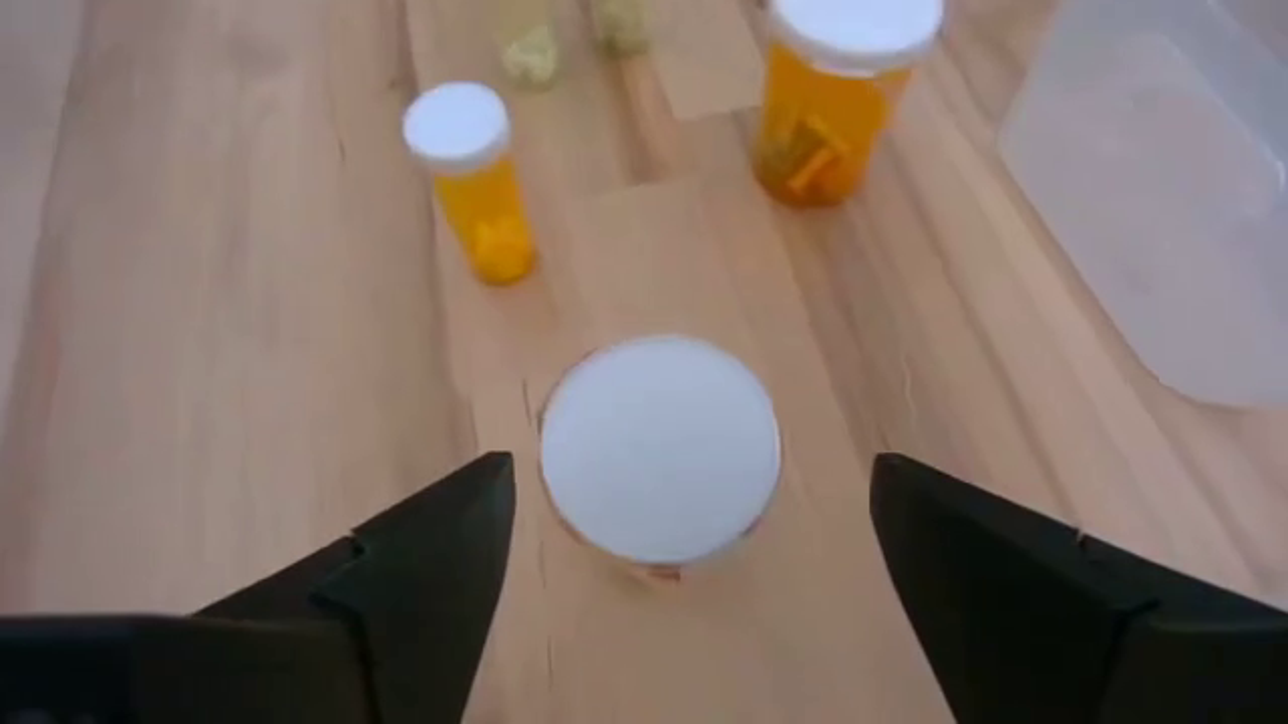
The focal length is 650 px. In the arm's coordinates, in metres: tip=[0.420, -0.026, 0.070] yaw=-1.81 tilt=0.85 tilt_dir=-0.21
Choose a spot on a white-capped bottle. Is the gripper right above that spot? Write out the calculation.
White-capped bottle: pixel (659, 451)
Where the gripper would land: (701, 492)
Error right in the picture ≈ -0.008 m
Error up in the picture ≈ 0.007 m
Picture right, in the arm's axes = (cos(yaw), sin(yaw)) = (cos(-1.81), sin(-1.81)) = (-0.237, -0.972)
Picture up, in the arm's axes = (-sin(yaw), cos(yaw)) = (0.972, -0.237)
Move = error right × picture right + error up × picture up = -0.008 × (-0.237, -0.972) + 0.007 × (0.972, -0.237) = (0.009, 0.006) m
New position = tip + move = (0.420, -0.026) + (0.009, 0.006) = (0.429, -0.020) m
Length of the move = √(0.009² + 0.006²) = 0.011 m
Lined up (within 0.02 m)? 0.011 < 0.02, so yes
